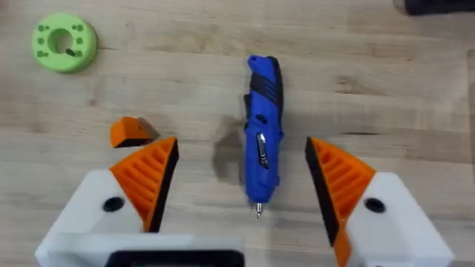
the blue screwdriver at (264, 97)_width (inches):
2.0
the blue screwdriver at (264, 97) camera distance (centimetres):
37.2
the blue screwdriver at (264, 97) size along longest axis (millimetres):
201
